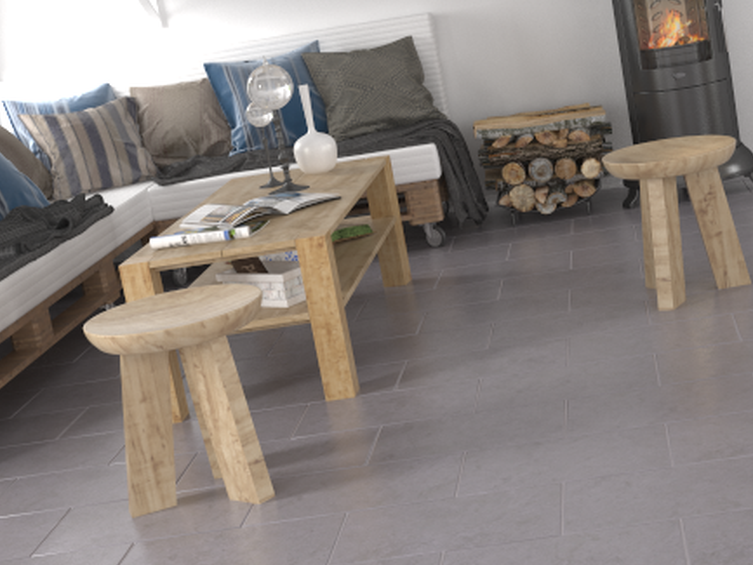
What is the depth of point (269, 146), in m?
5.39
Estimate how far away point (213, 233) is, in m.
4.60
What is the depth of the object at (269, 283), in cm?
464.5
